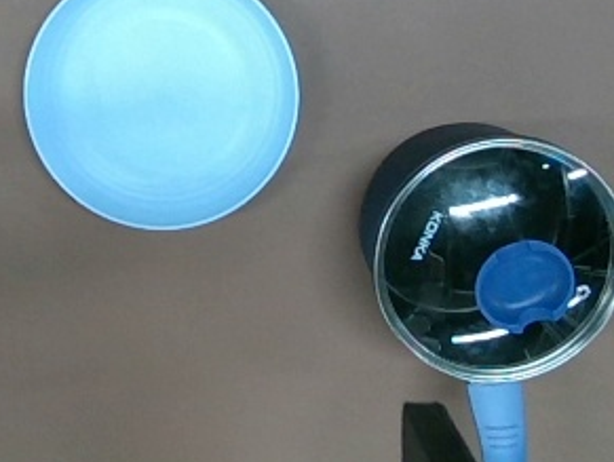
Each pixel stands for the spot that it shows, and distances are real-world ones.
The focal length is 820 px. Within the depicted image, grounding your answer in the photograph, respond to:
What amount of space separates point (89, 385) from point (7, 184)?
0.176 meters

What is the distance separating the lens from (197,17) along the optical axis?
1.913ft

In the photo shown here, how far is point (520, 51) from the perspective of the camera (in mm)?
622

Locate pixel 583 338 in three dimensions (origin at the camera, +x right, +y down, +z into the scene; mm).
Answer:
(184, 70, 588)

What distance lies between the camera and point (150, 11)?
578 mm

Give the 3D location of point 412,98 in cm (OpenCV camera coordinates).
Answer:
(7.9, -10.2, 62.5)

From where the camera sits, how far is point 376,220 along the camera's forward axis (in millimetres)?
575

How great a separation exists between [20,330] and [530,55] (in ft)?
1.477

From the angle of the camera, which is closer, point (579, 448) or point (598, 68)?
point (598, 68)

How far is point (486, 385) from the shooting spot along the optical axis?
0.641m

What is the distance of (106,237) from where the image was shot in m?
0.631

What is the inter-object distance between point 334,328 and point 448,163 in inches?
7.39

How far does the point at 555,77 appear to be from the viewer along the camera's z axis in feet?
2.070

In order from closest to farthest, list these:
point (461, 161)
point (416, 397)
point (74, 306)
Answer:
point (461, 161), point (74, 306), point (416, 397)

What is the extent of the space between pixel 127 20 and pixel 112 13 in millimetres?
12

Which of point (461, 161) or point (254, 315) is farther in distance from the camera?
point (254, 315)

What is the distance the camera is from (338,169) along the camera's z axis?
0.636m

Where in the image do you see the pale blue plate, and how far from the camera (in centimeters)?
(163, 95), 59.8 centimeters
